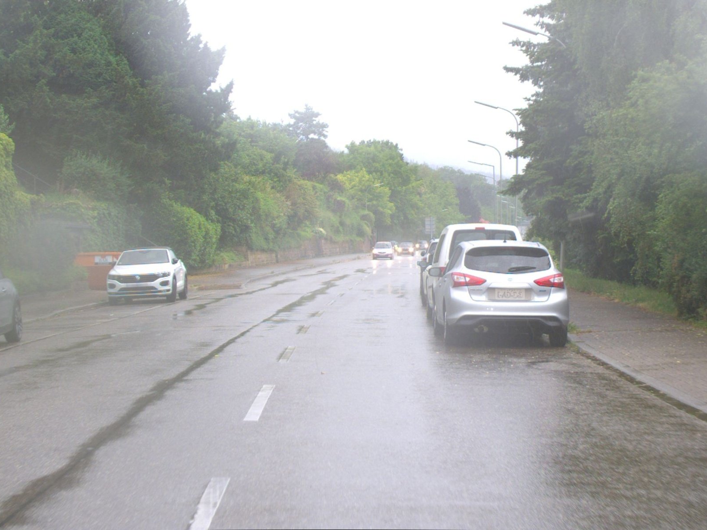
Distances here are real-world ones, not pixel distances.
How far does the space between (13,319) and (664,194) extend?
13204 mm

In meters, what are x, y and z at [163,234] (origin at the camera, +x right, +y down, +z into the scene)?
(-7.99, -1.26, 63.54)

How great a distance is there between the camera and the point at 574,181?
3856 cm

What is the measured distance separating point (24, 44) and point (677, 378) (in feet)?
166

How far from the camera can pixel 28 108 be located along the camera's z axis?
60770mm

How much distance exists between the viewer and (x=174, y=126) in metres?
63.3

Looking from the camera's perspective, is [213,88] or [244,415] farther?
[213,88]

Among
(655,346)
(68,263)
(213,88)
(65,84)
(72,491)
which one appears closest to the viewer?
(72,491)

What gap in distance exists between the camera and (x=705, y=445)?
37.1 feet

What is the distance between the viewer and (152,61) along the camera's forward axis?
6637 centimetres

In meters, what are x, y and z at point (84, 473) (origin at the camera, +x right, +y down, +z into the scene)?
(-1.71, 1.32, 9.61)

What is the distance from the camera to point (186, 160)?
215ft

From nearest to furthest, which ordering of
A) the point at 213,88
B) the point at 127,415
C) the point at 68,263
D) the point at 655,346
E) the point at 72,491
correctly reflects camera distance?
the point at 72,491 → the point at 127,415 → the point at 655,346 → the point at 68,263 → the point at 213,88

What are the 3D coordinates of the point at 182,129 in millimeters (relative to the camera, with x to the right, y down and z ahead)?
(-7166, -5665, 63365)

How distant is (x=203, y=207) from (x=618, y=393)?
1980 inches

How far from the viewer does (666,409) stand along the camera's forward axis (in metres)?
13.6

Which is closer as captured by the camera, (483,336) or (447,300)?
(483,336)

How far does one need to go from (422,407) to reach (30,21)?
5228 cm

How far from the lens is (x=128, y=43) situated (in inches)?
2529

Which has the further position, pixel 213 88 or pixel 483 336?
pixel 213 88

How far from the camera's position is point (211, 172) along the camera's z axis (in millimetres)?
67798

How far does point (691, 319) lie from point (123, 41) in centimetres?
4336

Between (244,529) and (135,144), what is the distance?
5718 cm
